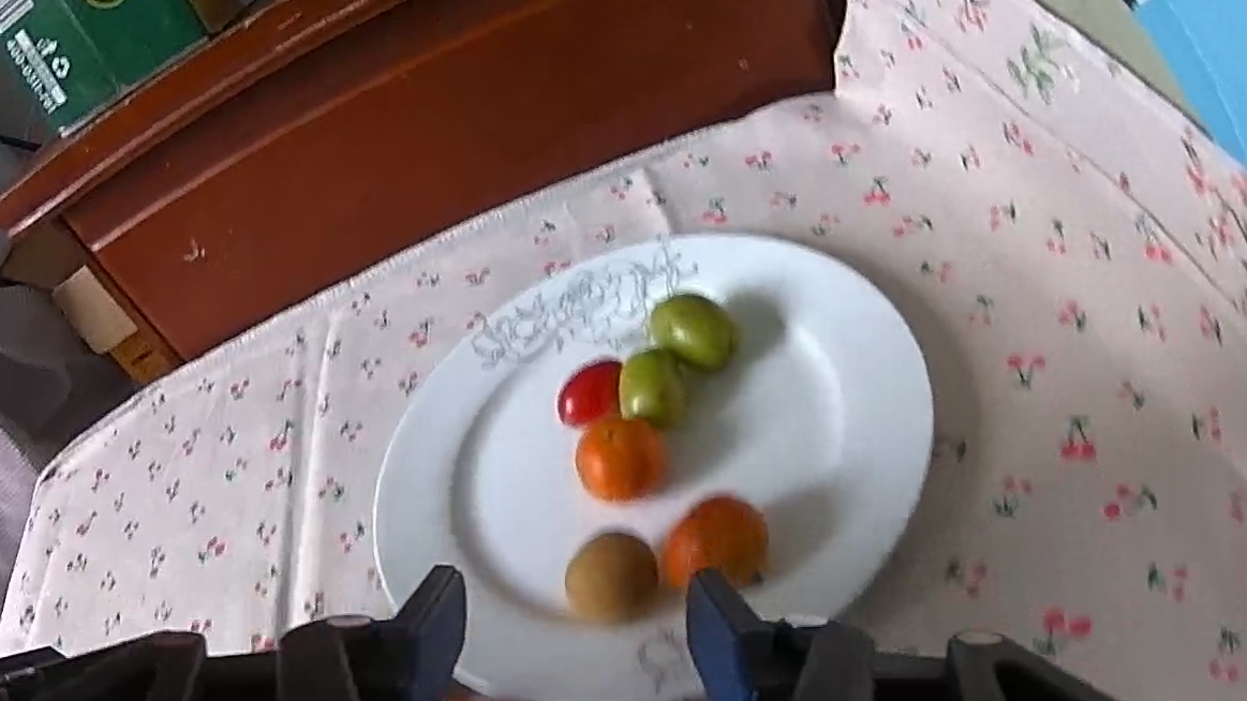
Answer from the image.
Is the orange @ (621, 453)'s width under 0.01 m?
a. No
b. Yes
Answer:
a
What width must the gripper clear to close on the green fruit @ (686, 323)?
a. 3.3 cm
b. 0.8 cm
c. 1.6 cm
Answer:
a
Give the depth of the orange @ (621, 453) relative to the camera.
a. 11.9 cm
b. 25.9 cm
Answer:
b
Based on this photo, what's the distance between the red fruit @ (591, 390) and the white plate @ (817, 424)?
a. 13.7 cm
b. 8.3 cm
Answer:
b
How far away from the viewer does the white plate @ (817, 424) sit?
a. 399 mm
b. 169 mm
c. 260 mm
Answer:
c
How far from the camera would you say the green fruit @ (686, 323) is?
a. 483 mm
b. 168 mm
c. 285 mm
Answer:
c
